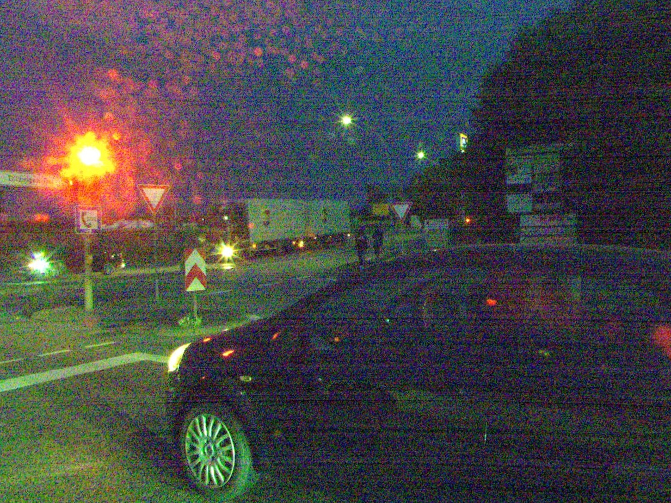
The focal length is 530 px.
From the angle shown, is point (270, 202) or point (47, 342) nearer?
point (47, 342)

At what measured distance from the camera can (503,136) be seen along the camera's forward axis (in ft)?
84.8

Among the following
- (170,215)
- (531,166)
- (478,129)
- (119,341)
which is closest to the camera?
(119,341)

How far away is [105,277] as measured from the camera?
23.6 meters

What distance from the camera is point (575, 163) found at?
20365 millimetres

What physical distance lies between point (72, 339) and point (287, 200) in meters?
31.4

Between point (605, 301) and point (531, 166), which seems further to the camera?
point (531, 166)

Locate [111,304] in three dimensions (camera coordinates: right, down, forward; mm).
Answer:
(-5253, 1199, 12819)

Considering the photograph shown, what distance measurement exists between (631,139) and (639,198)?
91.1 inches

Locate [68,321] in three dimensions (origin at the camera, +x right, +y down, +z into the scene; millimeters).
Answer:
(-5305, 1344, 10910)

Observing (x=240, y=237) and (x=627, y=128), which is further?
(x=240, y=237)

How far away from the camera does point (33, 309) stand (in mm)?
13057

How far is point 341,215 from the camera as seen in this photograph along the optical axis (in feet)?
159

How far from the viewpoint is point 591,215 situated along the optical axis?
2143cm

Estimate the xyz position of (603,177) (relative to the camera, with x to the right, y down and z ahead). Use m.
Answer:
(11.25, -2.98, 21.89)

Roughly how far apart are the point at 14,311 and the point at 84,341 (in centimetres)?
520

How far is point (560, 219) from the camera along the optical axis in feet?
78.7

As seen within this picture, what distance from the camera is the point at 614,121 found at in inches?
773

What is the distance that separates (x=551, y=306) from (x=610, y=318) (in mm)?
924

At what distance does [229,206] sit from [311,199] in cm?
1012

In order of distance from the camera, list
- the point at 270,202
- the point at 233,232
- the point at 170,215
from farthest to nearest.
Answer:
the point at 170,215 > the point at 270,202 > the point at 233,232

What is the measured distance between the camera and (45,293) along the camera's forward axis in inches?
665

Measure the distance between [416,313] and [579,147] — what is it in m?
22.4
